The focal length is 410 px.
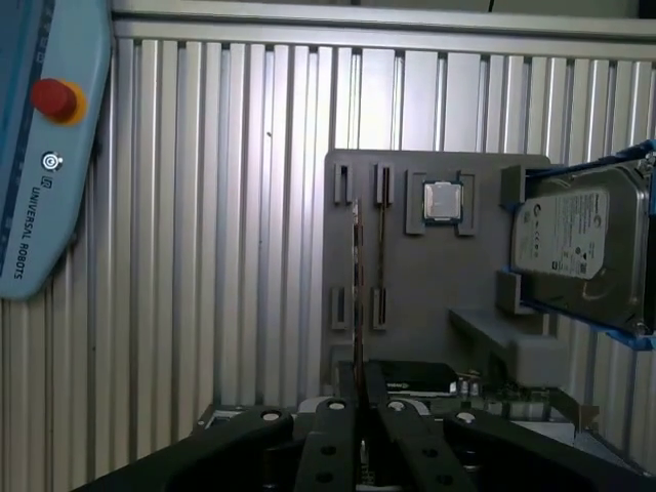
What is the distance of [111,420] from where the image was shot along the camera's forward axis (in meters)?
0.38

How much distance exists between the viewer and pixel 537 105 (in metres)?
0.37

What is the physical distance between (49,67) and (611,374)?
22.51 inches

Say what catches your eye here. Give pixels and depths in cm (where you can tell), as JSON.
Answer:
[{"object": "grey tray", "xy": [431, 278], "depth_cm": 36.7}, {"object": "ram", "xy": [358, 288]}]

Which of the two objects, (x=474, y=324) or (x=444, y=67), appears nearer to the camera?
(x=474, y=324)

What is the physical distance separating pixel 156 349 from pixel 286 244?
0.16m

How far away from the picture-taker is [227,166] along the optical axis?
1.202ft

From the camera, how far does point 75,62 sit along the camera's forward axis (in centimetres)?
32.9

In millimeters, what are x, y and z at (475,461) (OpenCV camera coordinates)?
(36, 52, 100)

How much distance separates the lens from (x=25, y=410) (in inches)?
14.86

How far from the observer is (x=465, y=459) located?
0.10 m

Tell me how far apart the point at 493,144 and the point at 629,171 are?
0.15 meters

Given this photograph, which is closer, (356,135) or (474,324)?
(474,324)

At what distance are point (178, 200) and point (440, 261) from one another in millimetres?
244

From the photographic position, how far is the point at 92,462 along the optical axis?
38.1 centimetres

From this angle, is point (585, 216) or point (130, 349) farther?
point (130, 349)

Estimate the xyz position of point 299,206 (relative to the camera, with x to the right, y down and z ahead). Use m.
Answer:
(-0.026, -0.040, 0.369)

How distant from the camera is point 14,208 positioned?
1.091 ft
